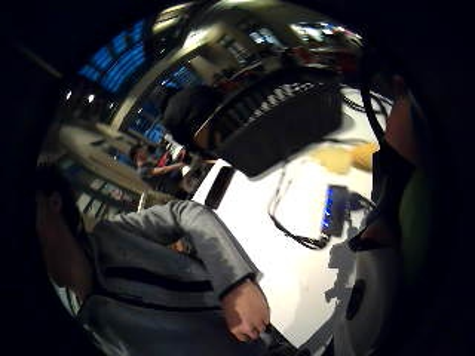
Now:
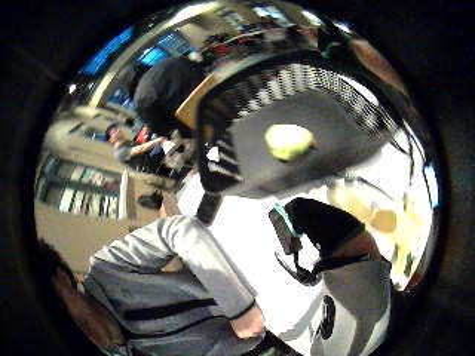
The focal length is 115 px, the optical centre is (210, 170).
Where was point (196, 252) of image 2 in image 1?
[198, 224]
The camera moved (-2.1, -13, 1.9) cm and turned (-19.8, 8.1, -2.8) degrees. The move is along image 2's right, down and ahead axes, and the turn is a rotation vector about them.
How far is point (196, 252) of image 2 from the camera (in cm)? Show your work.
Same point in image 1: (198, 224)
Lens distortion: too large to triangulate
Depth: about 18.7 cm
